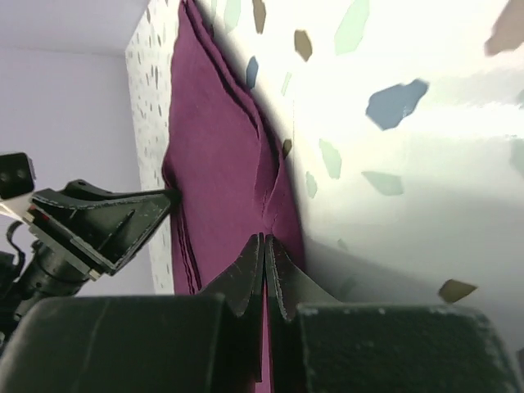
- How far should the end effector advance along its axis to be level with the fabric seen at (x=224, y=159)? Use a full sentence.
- The forward offset of the fabric from the gripper's fingertips along the tool axis is 6.0 centimetres.
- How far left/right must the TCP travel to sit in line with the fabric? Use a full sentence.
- For the fingers to line up with the fabric, the hand should shift 2.5 centimetres to the left.
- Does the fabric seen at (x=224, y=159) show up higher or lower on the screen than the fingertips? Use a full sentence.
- In the frame, the fabric seen at (x=224, y=159) appears higher than the fingertips.
